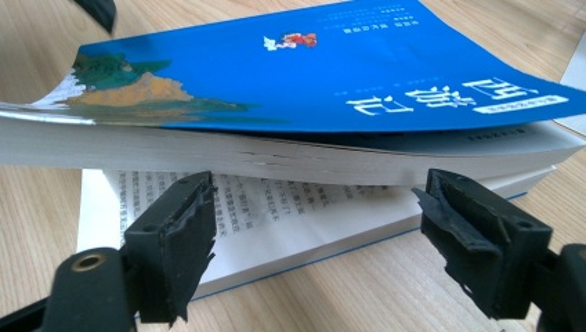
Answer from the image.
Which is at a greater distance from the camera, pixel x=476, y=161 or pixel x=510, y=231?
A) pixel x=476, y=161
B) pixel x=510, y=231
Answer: A)
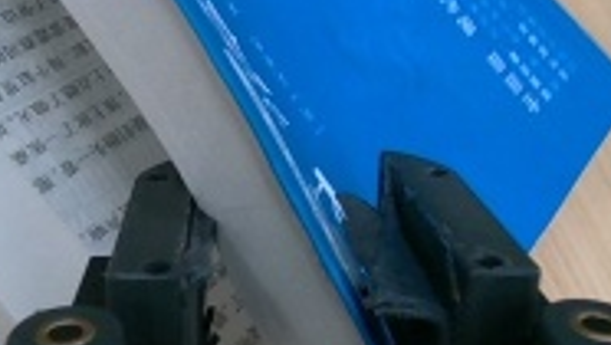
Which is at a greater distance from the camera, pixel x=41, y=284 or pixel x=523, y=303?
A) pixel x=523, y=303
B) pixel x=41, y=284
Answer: B)
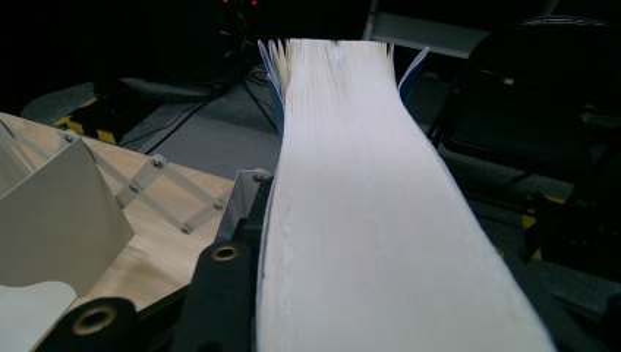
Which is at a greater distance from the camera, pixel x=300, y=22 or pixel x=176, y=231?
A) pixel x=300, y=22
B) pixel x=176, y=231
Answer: A)
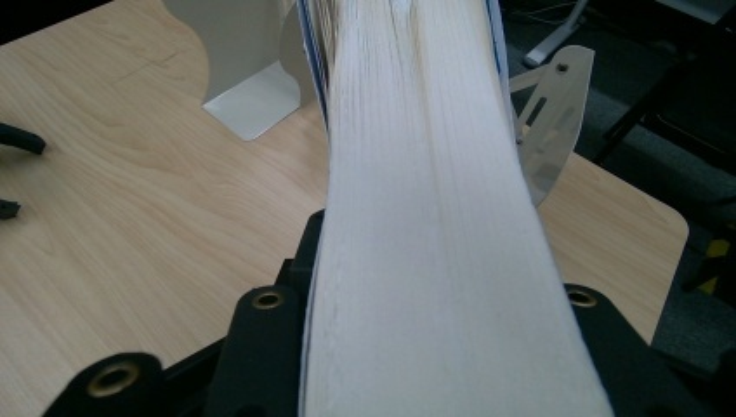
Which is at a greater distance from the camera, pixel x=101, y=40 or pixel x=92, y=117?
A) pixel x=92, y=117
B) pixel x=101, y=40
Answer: B)
